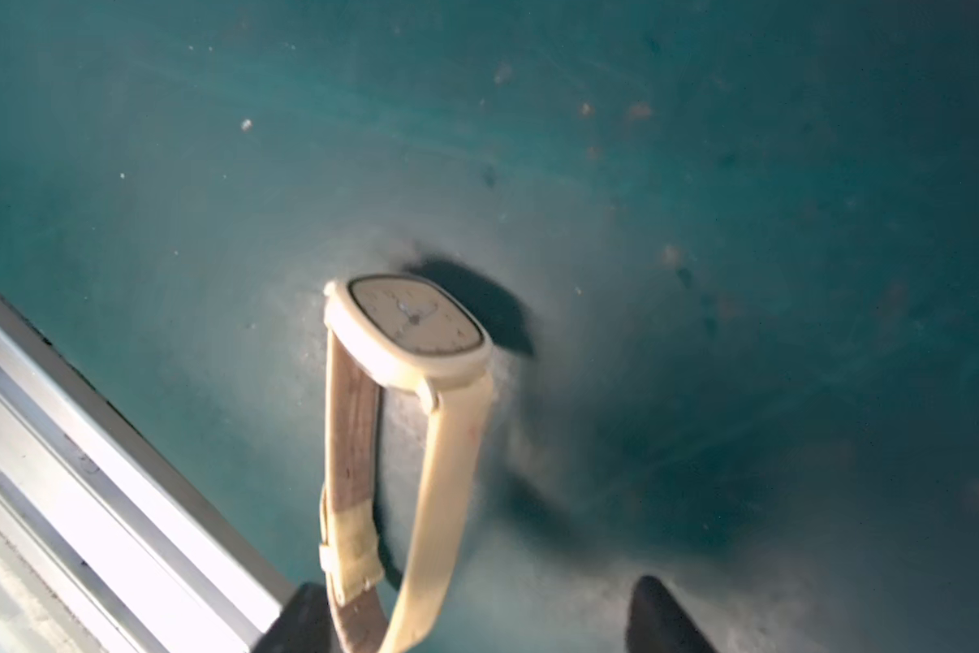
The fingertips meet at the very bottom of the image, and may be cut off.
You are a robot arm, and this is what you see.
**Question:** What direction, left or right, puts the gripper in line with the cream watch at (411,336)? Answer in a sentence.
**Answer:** I'd say left.

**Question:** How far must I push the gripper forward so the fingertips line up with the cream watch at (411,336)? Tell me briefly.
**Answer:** Approx. 3.7 cm.

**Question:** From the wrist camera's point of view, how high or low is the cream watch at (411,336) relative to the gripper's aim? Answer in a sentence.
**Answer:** Go 3.4 cm up.

